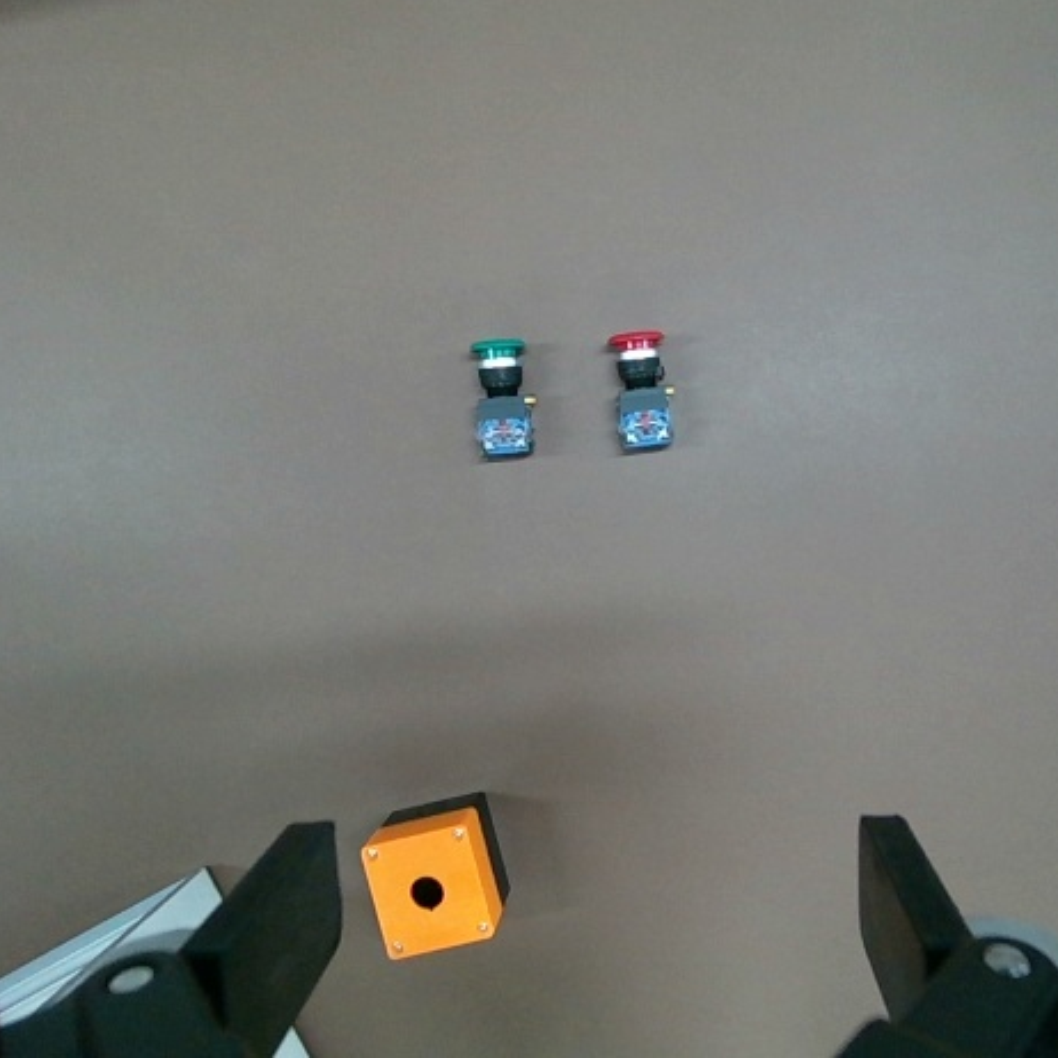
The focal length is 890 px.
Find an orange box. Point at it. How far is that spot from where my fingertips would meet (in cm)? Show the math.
Where the fingertips would meet: at (599, 834), depth ≈ 16.4 cm
Orange box: at (433, 873), depth ≈ 57.9 cm
Ahead = object depth − fingertip depth = 57.9 − 16.4 = 41.5 cm
Right of the fingertips ≈ -13.6 cm
Down from the fingertips ≈ 17.8 cm
Straight-line distance = √(ahead² + right² + down²) = √(41.5² + (-13.6)² + 17.8²) = 47.2 cm
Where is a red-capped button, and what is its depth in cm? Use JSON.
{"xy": [642, 395], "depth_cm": 59.5}
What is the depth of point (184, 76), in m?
0.614
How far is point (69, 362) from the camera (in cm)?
62.7
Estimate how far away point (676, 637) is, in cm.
63.2
